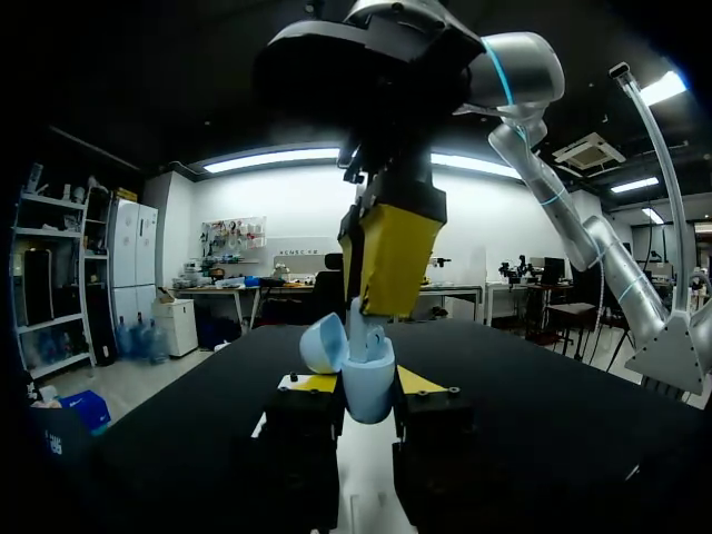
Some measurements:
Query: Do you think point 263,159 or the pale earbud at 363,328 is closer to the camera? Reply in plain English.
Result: Comparing point 263,159 and the pale earbud at 363,328, the smaller distance from the camera belongs to the pale earbud at 363,328.
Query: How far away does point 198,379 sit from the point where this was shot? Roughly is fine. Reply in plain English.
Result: Seen from the camera, point 198,379 lies at a depth of 1ft.
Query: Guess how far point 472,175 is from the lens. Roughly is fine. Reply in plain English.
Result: The depth of point 472,175 is 11ft.
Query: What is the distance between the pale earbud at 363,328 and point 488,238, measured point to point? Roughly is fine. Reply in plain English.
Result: Point 488,238 lies at a distance from the pale earbud at 363,328 of about 12ft.
